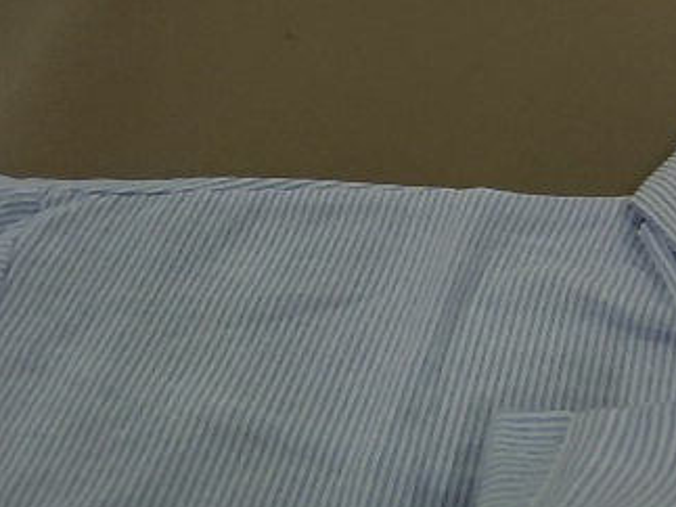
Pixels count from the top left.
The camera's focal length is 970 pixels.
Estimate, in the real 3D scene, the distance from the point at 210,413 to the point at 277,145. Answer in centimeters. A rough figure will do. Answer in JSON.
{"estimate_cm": 10}

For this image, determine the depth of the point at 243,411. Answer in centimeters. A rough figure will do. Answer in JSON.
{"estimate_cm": 25}

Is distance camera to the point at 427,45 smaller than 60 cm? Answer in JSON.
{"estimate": true}

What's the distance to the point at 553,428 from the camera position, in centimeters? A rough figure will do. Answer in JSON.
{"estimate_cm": 24}

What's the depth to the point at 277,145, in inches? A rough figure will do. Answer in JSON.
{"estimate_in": 12}

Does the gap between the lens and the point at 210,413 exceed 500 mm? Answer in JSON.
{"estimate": false}

